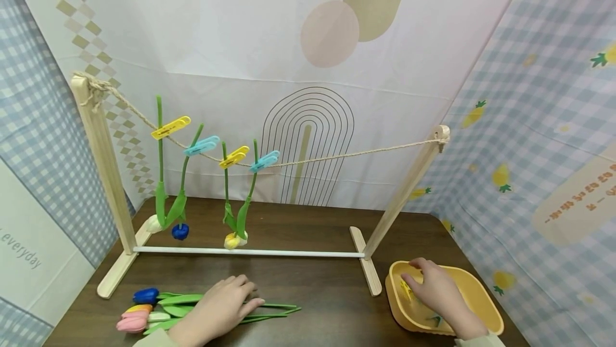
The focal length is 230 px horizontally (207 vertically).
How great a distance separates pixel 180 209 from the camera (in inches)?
17.24

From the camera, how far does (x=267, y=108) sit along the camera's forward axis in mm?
528

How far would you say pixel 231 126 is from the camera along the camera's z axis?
1.751ft

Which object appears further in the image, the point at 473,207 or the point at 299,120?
the point at 473,207

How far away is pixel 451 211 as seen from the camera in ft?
2.59

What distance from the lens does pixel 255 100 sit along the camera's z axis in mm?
507

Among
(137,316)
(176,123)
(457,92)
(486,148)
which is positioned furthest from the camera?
(486,148)

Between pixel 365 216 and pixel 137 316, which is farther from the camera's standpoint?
pixel 365 216

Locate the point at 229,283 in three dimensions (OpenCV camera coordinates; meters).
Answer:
(-0.148, 0.236, 0.445)

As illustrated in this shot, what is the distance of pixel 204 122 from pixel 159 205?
21.2 cm

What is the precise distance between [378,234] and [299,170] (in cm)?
29.7

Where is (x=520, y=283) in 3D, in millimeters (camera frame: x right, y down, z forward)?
(522, 294, 558)

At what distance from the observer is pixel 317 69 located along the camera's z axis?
1.615 feet

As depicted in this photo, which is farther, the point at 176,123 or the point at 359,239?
the point at 359,239

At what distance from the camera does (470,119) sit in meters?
0.61

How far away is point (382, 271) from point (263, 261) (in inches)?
12.53

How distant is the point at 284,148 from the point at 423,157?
1.180ft

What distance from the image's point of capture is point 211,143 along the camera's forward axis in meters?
0.33

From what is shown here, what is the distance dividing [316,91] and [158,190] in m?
0.40

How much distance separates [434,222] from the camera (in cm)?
82.8

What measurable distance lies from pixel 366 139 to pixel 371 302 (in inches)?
17.99

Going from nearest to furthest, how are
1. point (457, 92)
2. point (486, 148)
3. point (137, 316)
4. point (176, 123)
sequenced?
point (176, 123)
point (137, 316)
point (457, 92)
point (486, 148)

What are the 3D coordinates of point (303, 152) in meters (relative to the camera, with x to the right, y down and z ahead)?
(-0.007, -0.067, 0.653)
